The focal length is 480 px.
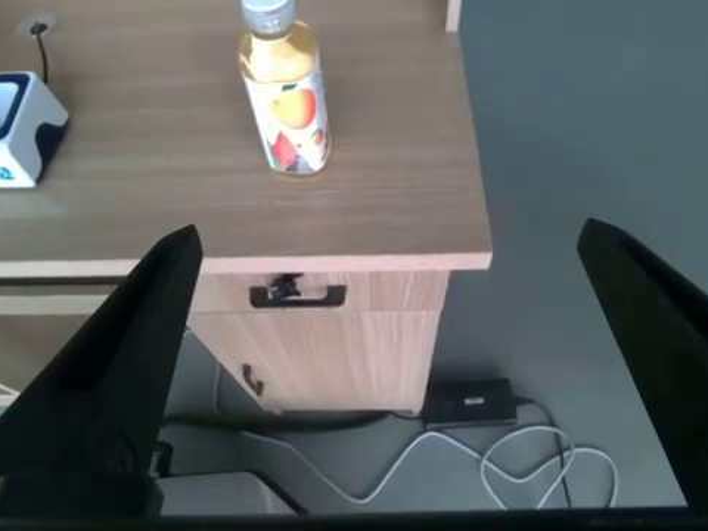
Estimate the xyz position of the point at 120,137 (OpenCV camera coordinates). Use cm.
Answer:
(-26.6, -14.5, 54.2)

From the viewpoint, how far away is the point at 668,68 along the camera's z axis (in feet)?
5.506

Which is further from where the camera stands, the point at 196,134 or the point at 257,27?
the point at 196,134

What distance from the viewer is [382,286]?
0.517 metres

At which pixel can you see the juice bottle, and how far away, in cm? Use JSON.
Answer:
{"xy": [283, 90], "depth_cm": 39.1}

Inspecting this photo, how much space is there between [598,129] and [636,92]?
24.4 centimetres

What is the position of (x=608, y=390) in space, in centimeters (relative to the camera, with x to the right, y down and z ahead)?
(57.6, 28.3, 109.6)

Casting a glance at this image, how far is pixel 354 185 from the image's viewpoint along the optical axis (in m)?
0.486

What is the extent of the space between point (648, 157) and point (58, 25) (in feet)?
5.025

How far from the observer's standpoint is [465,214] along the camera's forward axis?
46.5 centimetres

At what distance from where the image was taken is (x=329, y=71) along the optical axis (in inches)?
22.80

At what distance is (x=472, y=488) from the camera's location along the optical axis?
3.235 ft

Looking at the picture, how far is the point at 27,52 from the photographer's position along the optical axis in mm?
647

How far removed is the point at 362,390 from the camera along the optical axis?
2.862 feet

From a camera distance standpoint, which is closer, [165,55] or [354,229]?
[354,229]

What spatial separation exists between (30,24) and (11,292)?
1.343 ft

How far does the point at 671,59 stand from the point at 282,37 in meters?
1.862

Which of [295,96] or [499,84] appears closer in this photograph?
[295,96]
